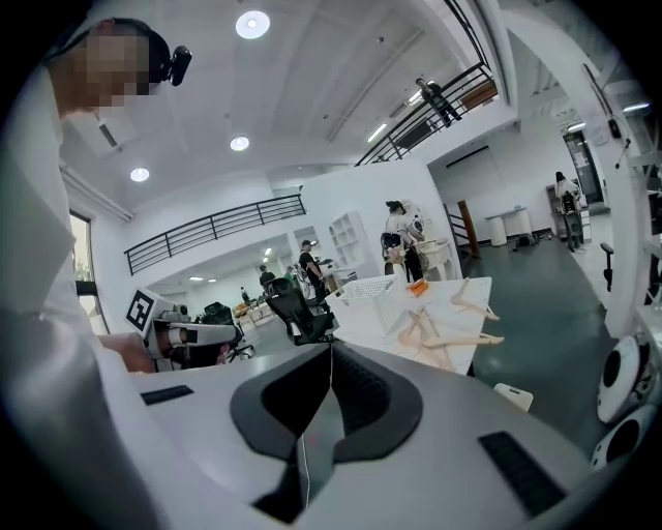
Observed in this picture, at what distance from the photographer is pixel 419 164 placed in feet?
6.214

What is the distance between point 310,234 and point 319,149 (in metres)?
3.291

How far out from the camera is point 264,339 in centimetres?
305.8

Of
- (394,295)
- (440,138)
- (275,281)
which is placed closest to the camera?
(394,295)

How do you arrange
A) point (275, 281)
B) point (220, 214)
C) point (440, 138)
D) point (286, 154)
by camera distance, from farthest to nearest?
point (286, 154) → point (220, 214) → point (440, 138) → point (275, 281)

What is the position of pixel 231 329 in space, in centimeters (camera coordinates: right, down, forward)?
(-15.6, 9.7, 20.8)

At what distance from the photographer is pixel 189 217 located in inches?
134.45

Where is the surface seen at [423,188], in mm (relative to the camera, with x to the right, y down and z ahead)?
(1361, -1161, 1998)

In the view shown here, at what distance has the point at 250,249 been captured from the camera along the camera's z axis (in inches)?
178.49

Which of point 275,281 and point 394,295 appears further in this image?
point 275,281

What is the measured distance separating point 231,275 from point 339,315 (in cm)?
482.7

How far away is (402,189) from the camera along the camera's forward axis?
2.266 meters

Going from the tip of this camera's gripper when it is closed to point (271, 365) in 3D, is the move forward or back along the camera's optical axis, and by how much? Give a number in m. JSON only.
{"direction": "back", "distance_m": 0.038}

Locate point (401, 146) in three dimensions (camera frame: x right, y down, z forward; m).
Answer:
(1.811, -3.132, 3.281)

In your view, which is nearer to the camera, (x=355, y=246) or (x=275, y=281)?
(x=275, y=281)

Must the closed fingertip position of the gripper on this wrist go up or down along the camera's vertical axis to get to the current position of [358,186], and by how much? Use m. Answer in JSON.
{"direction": "up", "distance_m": 1.680}

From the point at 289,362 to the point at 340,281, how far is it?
368.9cm

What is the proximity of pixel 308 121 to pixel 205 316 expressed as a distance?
5922mm

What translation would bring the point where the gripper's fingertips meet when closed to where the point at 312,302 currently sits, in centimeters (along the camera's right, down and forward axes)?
(-51.4, 92.0, 403.1)

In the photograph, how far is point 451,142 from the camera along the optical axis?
2.150 meters

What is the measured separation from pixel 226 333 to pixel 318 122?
6.257 m

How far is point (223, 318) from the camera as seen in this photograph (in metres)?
2.219

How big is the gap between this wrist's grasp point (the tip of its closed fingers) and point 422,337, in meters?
0.608

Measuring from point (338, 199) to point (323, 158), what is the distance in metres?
2.872

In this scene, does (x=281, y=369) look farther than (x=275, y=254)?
No

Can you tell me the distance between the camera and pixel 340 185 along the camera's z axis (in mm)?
3348

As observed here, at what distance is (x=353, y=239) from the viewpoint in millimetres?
3460
